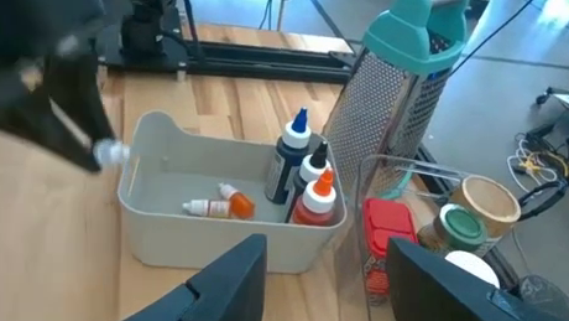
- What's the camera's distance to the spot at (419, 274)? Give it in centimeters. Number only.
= 8.2
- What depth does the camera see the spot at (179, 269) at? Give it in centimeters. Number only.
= 37.2
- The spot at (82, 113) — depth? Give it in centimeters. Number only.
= 29.4
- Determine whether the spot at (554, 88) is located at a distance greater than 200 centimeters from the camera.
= yes
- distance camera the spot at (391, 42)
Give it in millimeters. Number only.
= 389
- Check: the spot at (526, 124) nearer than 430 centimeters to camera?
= yes
